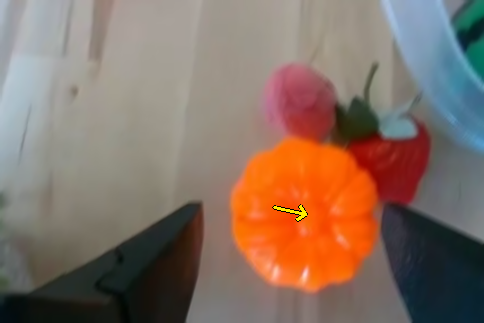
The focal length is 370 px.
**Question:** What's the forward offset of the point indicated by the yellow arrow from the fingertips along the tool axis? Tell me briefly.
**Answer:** Approximately 10 mm.

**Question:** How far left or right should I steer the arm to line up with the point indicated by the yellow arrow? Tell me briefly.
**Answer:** Roughly 2 mm right.

